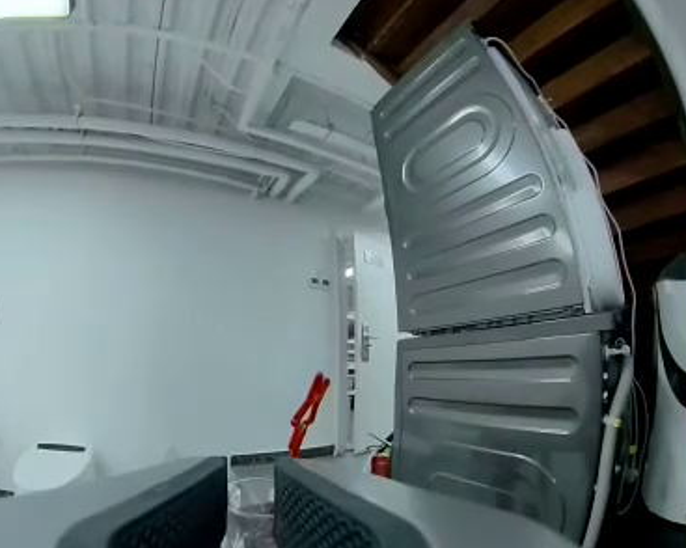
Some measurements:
[request] Depth of the spot at <375, 366> from the viewer in meters? A rough figure will do.
[reply] 2.5
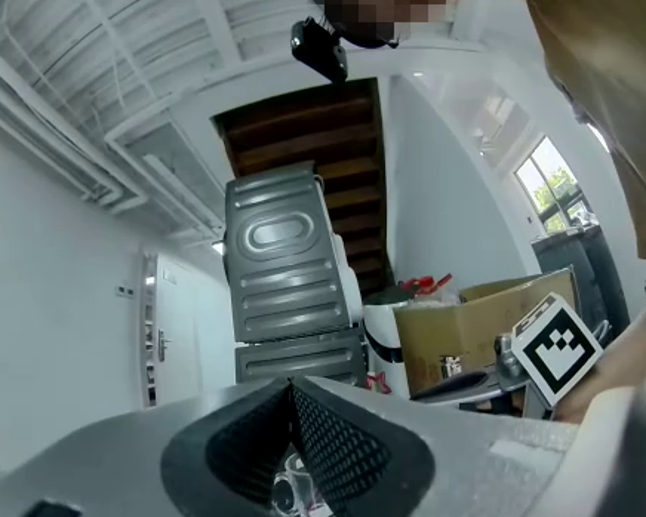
[request] Depth of the spot at <194, 273> from the viewer in meters? A rough figure will do.
[reply] 2.8
